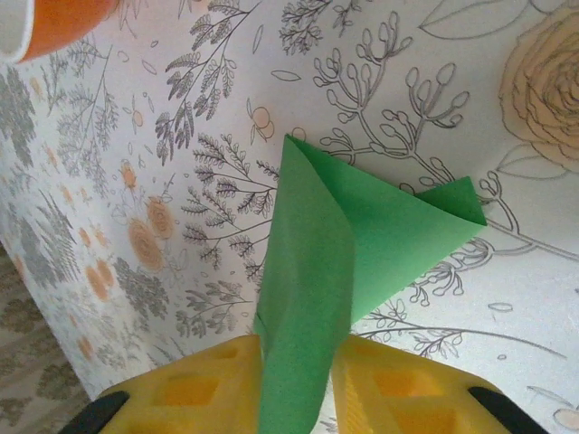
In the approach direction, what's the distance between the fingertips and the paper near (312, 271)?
2.9 cm along the approach axis.
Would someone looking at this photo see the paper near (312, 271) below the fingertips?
No.
